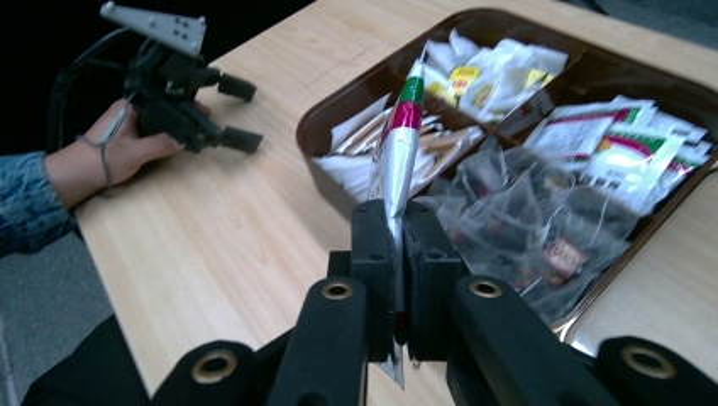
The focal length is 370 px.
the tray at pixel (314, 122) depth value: 328 mm.
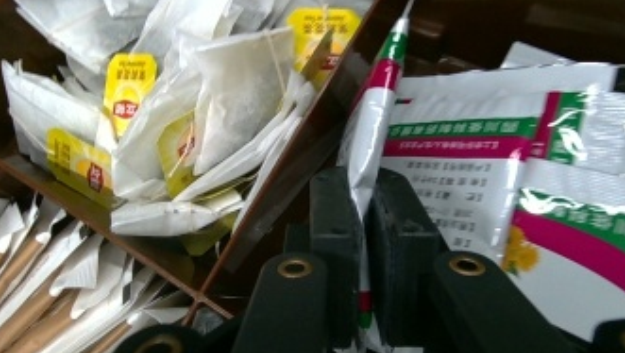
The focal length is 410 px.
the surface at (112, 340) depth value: 123 mm.
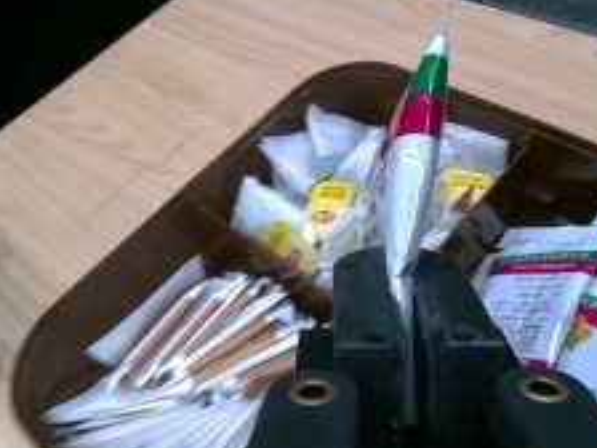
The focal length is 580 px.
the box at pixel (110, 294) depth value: 290 mm.
